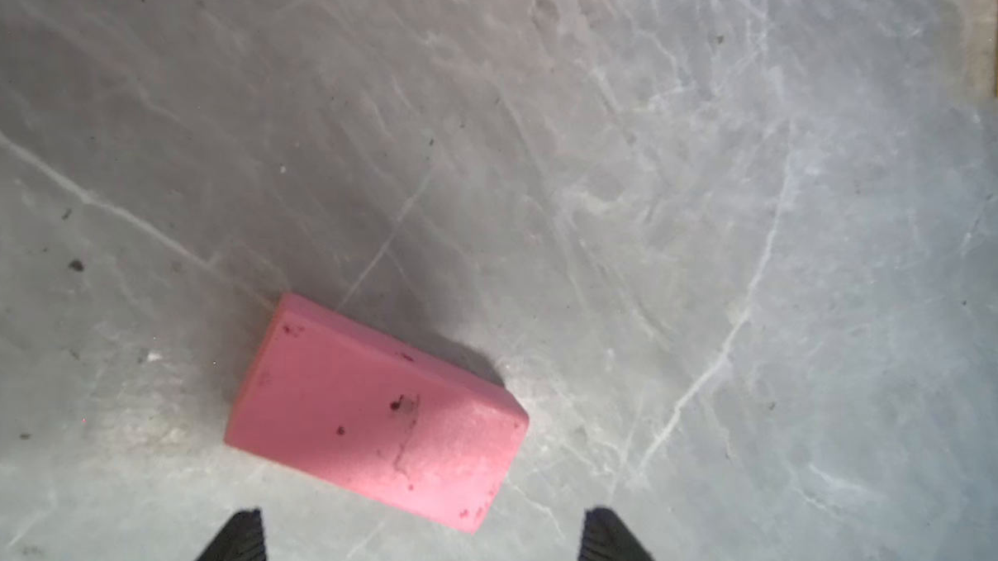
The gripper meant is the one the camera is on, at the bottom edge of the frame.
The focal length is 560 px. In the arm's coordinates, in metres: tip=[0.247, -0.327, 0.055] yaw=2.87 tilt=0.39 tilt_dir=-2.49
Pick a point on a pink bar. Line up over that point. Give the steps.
Pink bar: at (354, 409)
Going straight down, the gripper lands at: (390, 460)
Gap right in the image ≈ -0.008 m
Gap up in the image ≈ 0.012 m
Image right, in the arm's axes = (cos(yaw), sin(yaw)) = (cos(2.87), sin(2.87)) = (-0.963, 0.268)
Image up, in the arm's axes = (-sin(yaw), cos(yaw)) = (-0.268, -0.963)
Move = gap right × image right + gap up × image up = -0.008 × (-0.963, 0.268) + 0.012 × (-0.268, -0.963) = (0.004, -0.014) m
Target = tip + move = (0.247, -0.327) + (0.004, -0.014) = (0.251, -0.341) m
Distance to move = √(0.004² + (-0.014)²) = 0.015 m
Lined up to begin with (within 0.02 m)? 0.015 < 0.02, so yes
